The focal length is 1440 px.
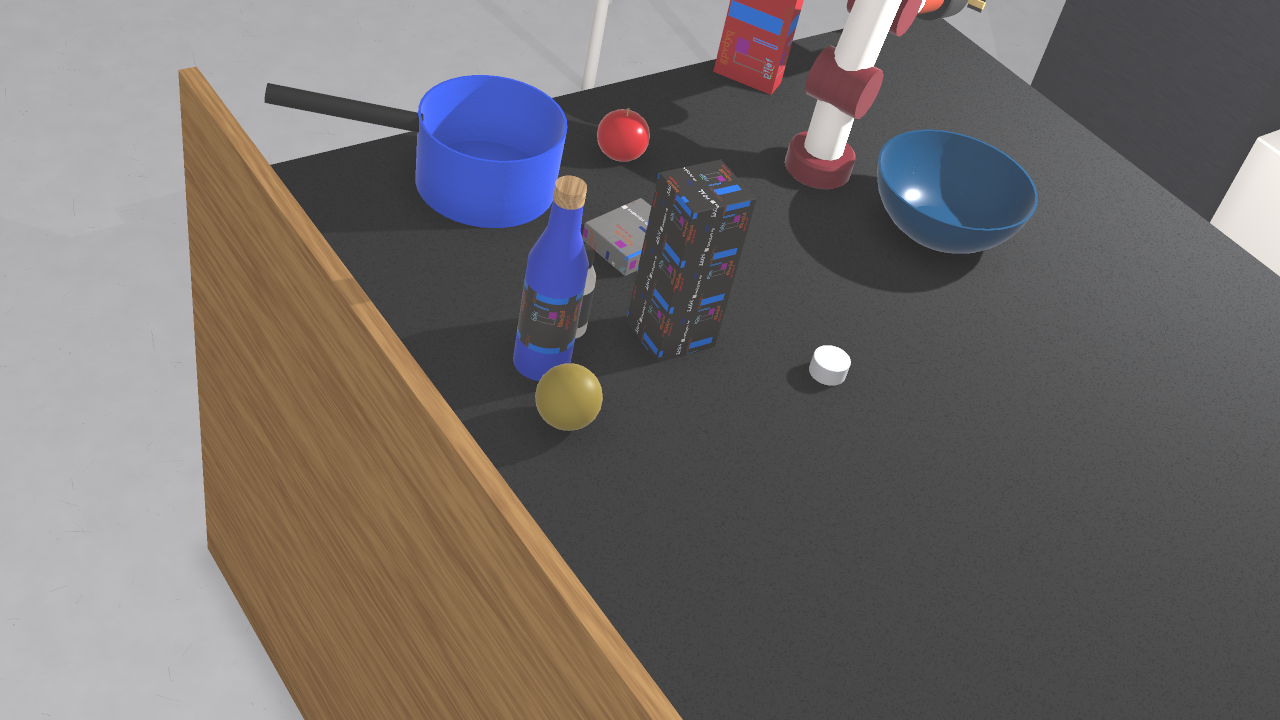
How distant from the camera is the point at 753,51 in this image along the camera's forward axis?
1915mm

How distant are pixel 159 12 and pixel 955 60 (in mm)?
1763

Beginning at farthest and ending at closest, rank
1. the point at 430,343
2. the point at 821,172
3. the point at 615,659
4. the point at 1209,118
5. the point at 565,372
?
the point at 1209,118
the point at 821,172
the point at 430,343
the point at 565,372
the point at 615,659

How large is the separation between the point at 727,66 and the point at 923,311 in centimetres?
48.9

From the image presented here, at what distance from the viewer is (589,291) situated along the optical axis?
1.49 meters

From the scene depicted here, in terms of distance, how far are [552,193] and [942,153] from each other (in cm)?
50.9

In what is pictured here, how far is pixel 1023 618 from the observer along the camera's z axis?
1.36 metres

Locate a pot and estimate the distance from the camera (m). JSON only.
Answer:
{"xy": [473, 130], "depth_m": 1.739}

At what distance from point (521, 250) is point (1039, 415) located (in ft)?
1.98

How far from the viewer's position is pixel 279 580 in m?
1.79

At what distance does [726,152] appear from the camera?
6.002 feet

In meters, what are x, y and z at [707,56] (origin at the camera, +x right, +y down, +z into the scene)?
(0.153, -0.689, 3.264)

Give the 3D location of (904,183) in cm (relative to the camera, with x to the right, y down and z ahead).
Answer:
(33.3, -22.2, 180.9)

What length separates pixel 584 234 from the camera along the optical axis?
164.6cm

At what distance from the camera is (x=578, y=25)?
10.715 ft

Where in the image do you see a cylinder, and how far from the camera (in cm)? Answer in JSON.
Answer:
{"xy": [829, 365], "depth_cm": 153.8}

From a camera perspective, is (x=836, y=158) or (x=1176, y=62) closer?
(x=836, y=158)

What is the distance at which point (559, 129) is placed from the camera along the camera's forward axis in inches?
65.96

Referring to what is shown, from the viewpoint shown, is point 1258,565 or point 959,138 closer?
point 1258,565
